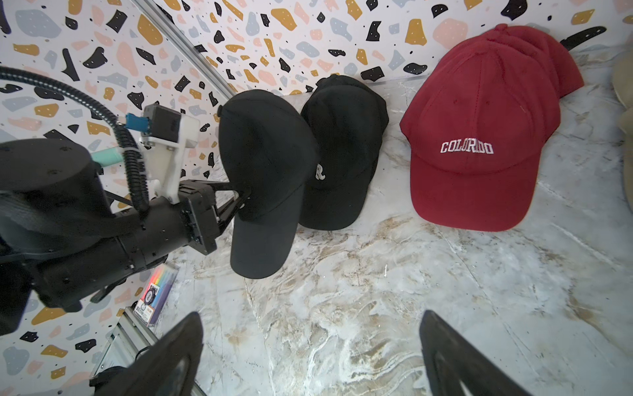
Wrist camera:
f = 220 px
- left shift needed to align gripper with the black cap @ (269, 150)? Answer yes or no.
- yes
- How much more forward travel do the fingers need to be level with the black cap @ (269, 150)? Use millimetres.
- ~248 mm
- Do the fingers need to come up or go down in the wrist cam's view to aim at the red cap @ (480, 121)?
- up
- Sideways, where's the red cap @ (480, 121) compared to the fingertips? Use millimetres.
- 229 mm right
